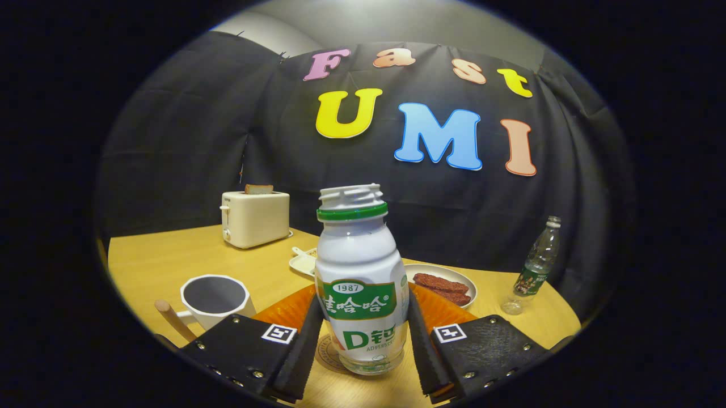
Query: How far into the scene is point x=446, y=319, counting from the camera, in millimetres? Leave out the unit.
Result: 80
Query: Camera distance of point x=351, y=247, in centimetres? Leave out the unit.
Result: 8.9
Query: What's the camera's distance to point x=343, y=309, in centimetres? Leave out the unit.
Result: 8.8
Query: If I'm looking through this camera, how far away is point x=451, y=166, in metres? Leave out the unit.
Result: 0.592
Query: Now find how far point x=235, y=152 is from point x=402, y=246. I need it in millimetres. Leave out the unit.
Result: 1005
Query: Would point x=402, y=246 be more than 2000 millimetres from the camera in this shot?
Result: no
